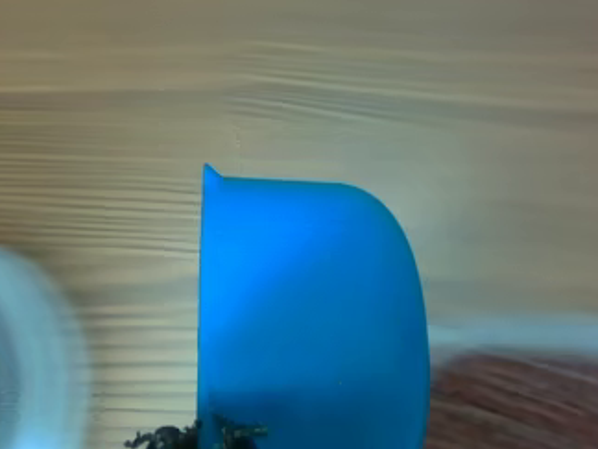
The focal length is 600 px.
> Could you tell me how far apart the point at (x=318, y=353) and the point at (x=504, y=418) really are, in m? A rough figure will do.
About 0.22 metres, straight-line.
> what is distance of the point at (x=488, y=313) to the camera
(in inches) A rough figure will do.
The camera is 12 inches from the point at (x=488, y=313).
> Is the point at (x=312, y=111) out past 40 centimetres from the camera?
No.
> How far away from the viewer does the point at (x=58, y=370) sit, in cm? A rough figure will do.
Its depth is about 29 centimetres.
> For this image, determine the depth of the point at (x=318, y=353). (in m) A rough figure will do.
Estimated at 0.11 metres.
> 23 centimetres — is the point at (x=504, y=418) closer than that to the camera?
No.
